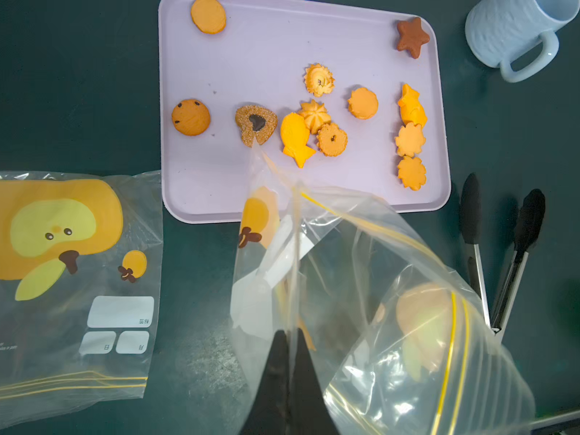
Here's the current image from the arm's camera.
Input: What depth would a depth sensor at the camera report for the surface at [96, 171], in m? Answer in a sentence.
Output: In camera coordinates, the surface at [96, 171] has a depth of 0.264 m.
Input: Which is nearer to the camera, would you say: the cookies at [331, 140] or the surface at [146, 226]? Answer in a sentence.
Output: In this photo, of the cookies at [331, 140] and the surface at [146, 226], the one closer to the camera is the surface at [146, 226].
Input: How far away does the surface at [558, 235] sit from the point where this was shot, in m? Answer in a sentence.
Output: In this image, the depth of the surface at [558, 235] is roughly 0.393 m.
